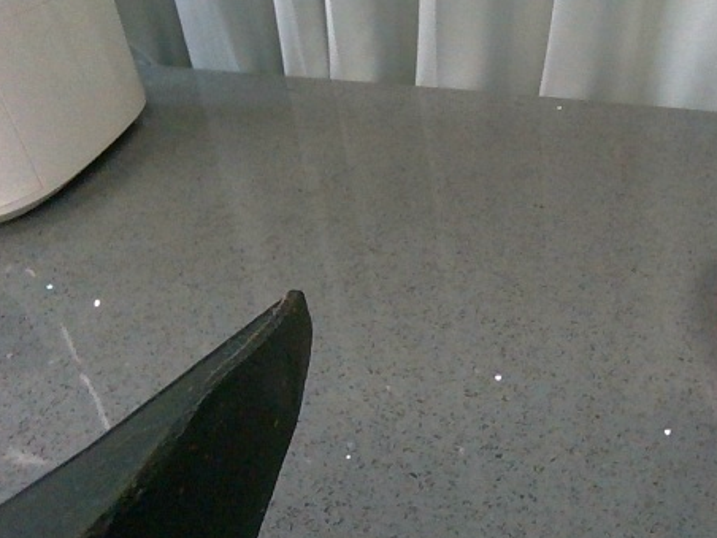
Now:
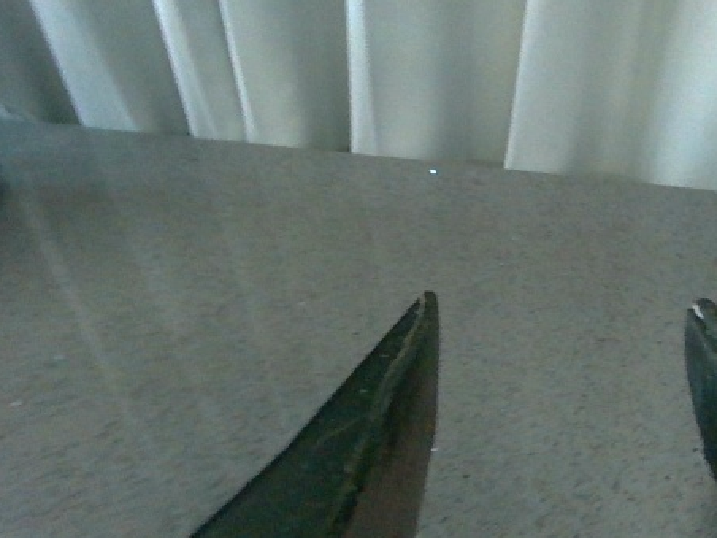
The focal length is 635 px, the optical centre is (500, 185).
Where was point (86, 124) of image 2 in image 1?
[195, 68]
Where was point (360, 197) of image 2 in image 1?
[427, 115]
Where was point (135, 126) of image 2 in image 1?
[237, 68]
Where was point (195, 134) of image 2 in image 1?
[287, 73]
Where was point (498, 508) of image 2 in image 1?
[555, 280]
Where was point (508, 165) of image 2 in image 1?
[542, 93]
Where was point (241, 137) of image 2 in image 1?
[326, 72]
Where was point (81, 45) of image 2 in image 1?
out of view
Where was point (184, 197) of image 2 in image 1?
[288, 115]
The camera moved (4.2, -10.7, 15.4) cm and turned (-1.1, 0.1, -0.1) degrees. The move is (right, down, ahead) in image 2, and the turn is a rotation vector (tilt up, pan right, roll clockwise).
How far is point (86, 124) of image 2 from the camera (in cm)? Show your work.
Same point in image 1: (195, 68)
Lens distortion: small
Without the rotation = (195, 68) rotated by (1.1, -0.1, 0.1) degrees = (193, 55)
Disparity in x = 193 - 86 = 107 px
Pixels from centre = 193 - 500 = -307 px
Depth = (focal length · move right - pixels from centre · move ahead) / disparity = (635 · 4.2 - (-307) · 15.4) / 107 = (2667 - (-4727.8)) / 107 = 7394.8 / 107 = 69.1 cm
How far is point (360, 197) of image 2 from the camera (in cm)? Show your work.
Same point in image 1: (427, 115)
Lens distortion: small
Without the rotation = (427, 115) rotated by (1.1, -0.1, 0.1) degrees = (426, 102)
Disparity in y = 102 - 197 = -95 px
Pixels from centre = 102 - 185 = -83 px
Depth = (focal length · move down - pixels from centre · move ahead) / disparity = (635 · (-10.7) - (-83) · 15.4) / (-95) = (-6794.5 - (-1278.2)) / (-95) = -5516.3 / (-95) = 58.1 cm
